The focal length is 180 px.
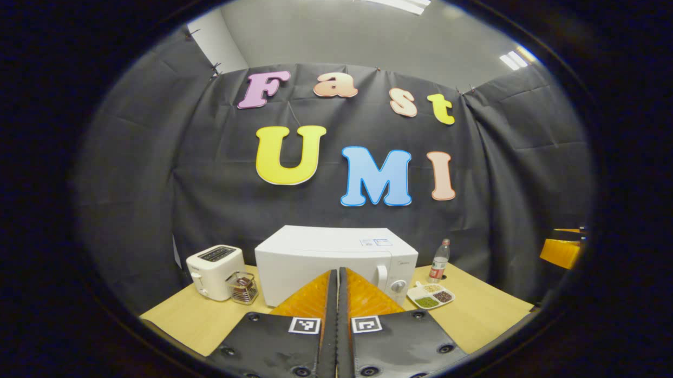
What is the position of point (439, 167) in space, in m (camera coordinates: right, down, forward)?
(0.580, -0.137, 0.849)

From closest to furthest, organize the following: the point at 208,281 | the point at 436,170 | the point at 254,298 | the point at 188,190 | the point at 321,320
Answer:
the point at 321,320
the point at 208,281
the point at 254,298
the point at 188,190
the point at 436,170

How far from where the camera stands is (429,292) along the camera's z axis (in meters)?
0.482

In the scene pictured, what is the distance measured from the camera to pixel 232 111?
0.767 m

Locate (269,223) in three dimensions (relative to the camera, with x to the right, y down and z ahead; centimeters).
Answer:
(-30.8, 18.0, 73.9)

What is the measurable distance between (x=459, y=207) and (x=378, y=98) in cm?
86.3

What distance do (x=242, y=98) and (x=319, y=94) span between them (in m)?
0.464

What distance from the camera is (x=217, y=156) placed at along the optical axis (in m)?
0.710

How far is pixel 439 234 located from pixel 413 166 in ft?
1.468

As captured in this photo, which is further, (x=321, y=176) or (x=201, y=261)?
(x=321, y=176)

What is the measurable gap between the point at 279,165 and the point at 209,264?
559 mm

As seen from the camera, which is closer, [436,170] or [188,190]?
[188,190]

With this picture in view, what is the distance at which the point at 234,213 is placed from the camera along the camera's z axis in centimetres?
70.6

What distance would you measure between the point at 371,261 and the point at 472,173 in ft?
3.113

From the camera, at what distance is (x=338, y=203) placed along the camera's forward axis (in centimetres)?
80.1

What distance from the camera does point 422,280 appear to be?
0.590 m

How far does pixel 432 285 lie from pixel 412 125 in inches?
35.89

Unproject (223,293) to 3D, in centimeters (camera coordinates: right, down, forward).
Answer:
(-36.8, 38.6, 37.5)

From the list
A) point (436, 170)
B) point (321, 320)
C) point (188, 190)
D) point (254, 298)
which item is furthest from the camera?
point (436, 170)

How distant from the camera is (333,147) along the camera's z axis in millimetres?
814

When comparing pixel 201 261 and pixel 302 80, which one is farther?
pixel 302 80

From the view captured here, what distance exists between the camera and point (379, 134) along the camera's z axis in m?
0.834

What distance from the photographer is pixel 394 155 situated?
830mm
